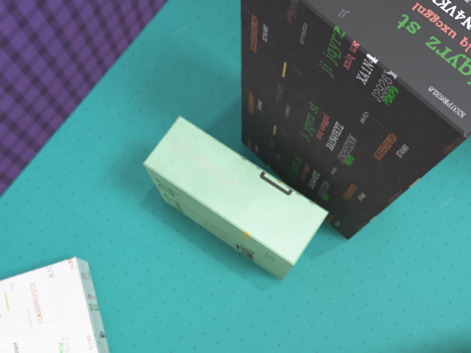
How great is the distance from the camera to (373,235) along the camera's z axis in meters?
0.310

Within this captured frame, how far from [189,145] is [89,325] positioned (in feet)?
0.356

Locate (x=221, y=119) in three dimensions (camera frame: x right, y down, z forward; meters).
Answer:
(-0.008, -0.035, 0.331)

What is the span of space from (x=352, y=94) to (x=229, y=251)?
0.512 ft

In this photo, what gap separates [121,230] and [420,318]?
0.176 meters

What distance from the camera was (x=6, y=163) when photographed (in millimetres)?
875

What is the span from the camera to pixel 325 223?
313 mm

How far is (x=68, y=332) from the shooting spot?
0.273 metres

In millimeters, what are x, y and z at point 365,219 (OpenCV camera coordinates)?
(62, 21, 258)

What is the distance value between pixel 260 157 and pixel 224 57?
0.073 meters

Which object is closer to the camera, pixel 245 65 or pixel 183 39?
pixel 245 65

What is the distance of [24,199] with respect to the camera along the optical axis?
0.319m

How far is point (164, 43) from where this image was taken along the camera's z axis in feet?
1.137

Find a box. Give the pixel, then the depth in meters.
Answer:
[233, 198], 0.240 meters

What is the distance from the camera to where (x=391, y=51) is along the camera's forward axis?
0.498ft

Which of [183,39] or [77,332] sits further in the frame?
[183,39]

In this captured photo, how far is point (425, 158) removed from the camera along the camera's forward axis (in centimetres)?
17.0

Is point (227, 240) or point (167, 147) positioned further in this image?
point (227, 240)
